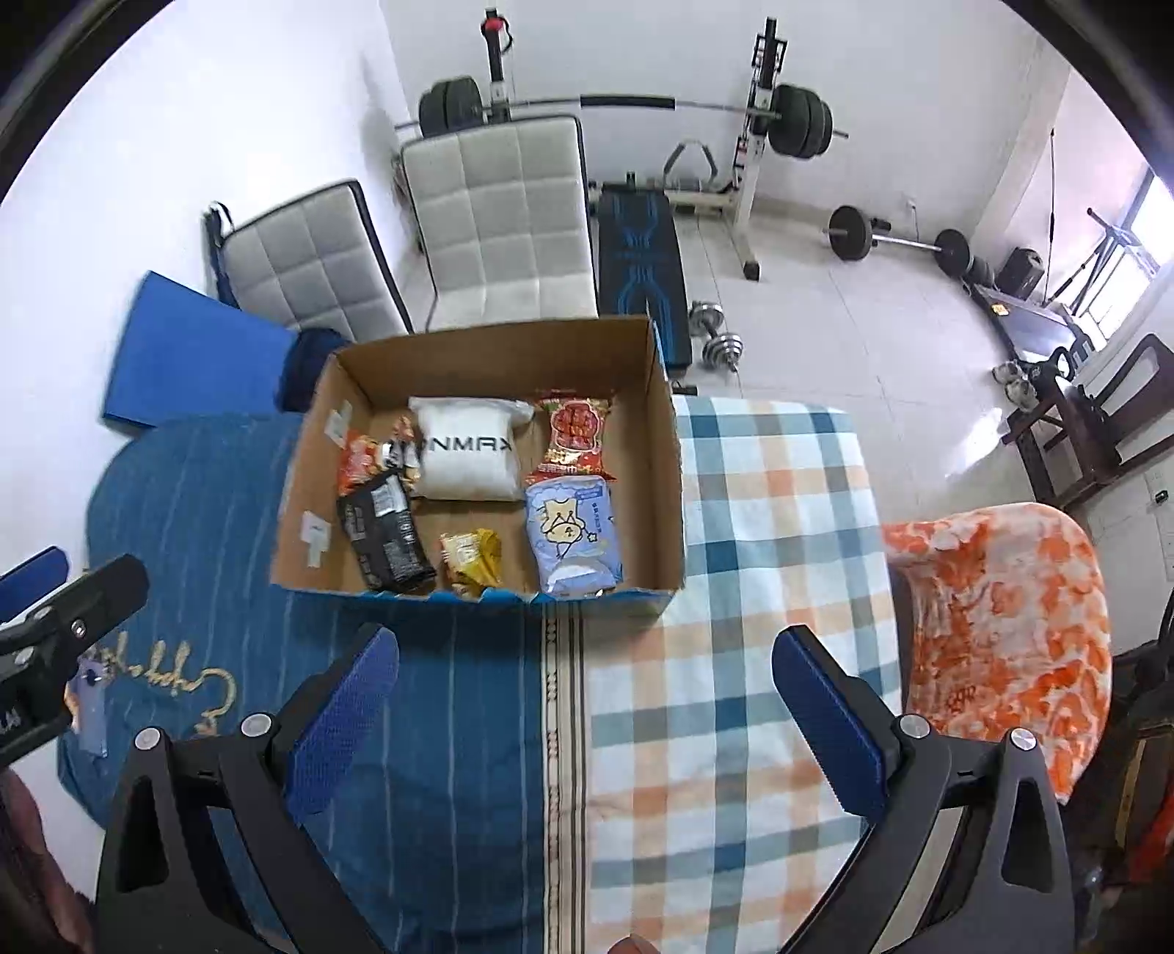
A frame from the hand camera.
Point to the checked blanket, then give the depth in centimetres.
(762,558), 41 cm
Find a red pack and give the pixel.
(577,437)
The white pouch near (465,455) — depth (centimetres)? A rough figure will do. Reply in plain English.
The range from the camera to the white pouch near (465,455) is 41 cm.
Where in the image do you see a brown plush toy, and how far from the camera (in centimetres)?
I can't tell, because I don't see any brown plush toy.
